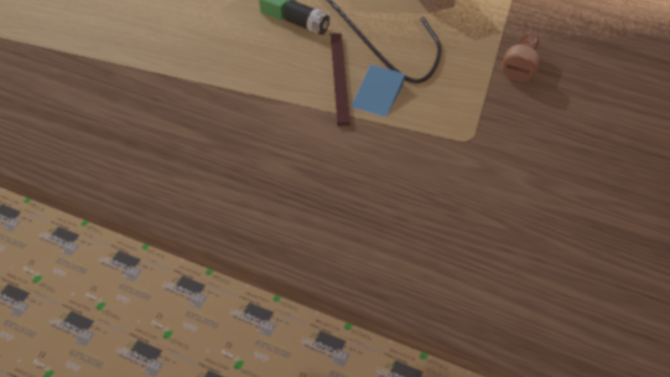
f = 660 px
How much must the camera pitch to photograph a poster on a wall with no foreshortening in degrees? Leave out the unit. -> 51
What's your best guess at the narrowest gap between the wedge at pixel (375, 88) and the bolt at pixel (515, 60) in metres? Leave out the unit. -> 0.11
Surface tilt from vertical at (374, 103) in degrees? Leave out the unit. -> 74
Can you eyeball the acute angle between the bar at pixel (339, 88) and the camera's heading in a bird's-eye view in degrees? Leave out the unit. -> 2
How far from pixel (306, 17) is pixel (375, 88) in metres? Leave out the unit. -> 0.13
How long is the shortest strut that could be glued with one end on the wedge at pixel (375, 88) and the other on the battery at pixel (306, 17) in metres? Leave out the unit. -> 0.09
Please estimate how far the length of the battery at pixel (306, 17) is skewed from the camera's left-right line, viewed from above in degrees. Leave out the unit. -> 33
